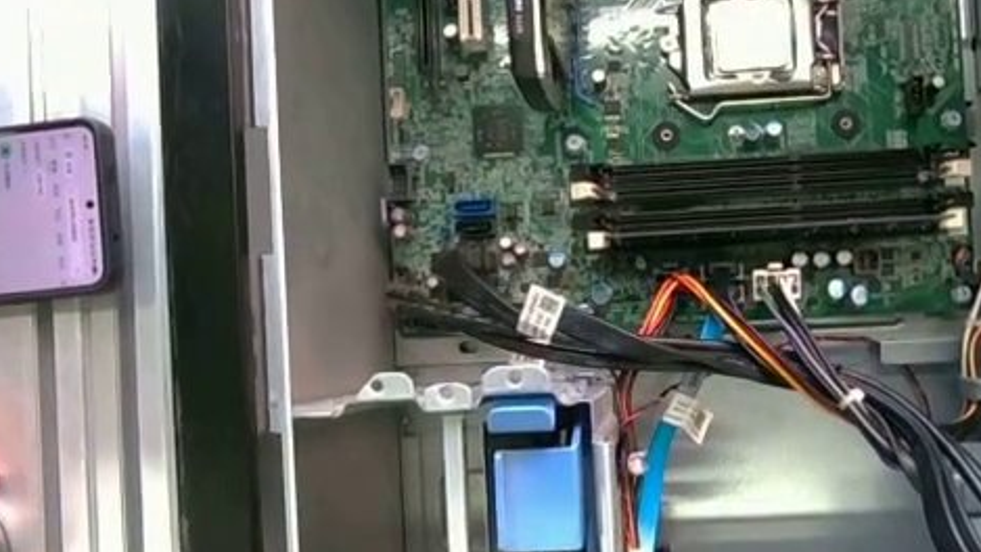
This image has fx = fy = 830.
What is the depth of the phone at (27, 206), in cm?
37.9
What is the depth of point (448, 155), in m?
0.354
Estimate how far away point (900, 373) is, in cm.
35.2
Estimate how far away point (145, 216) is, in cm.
38.0
